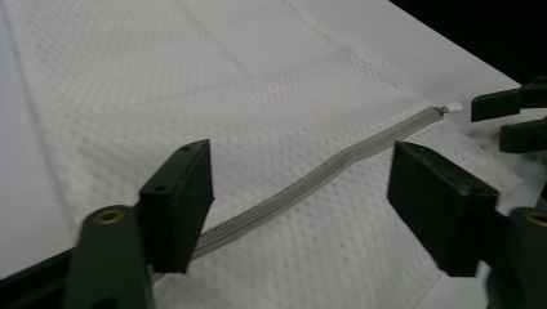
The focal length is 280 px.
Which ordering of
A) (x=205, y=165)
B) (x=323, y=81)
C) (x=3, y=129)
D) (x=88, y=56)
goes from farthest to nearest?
(x=323, y=81) → (x=88, y=56) → (x=3, y=129) → (x=205, y=165)

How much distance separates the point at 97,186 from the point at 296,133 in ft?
0.436

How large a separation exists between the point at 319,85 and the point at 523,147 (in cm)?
16.6

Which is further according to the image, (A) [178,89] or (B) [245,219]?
(A) [178,89]

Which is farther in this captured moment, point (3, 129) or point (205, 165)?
point (3, 129)

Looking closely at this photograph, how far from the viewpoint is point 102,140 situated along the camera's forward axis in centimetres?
16.9

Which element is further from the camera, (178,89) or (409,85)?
(409,85)

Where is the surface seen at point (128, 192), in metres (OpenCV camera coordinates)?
(-0.080, 0.021, 0.154)

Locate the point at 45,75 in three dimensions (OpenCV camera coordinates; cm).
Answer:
(-15.4, -5.4, 18.8)

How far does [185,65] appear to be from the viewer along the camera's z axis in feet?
0.755

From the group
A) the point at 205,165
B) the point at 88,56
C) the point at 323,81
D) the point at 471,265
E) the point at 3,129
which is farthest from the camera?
the point at 323,81

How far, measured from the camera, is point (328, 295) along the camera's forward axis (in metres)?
0.146

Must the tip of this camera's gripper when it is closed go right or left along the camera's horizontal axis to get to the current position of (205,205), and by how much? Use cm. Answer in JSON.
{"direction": "left", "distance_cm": 3.3}

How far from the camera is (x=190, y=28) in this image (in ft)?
0.864

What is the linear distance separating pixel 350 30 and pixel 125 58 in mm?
266

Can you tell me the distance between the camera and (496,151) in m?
0.271

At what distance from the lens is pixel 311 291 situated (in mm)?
145

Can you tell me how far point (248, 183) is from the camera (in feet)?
0.573

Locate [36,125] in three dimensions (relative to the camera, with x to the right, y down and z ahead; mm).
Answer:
(-141, -17, 165)

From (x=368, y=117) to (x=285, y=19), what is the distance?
6.37 inches

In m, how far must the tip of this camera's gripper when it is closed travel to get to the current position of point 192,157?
0.042

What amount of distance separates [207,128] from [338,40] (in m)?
0.215

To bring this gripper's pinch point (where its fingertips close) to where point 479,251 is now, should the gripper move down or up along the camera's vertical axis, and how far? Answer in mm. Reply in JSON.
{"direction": "down", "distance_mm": 23}

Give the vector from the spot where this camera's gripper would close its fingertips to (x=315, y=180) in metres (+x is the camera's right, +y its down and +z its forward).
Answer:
(0.018, 0.016, 0.077)

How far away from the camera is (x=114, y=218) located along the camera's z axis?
70 millimetres

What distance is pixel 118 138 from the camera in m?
0.173

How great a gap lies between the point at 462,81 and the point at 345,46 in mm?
159
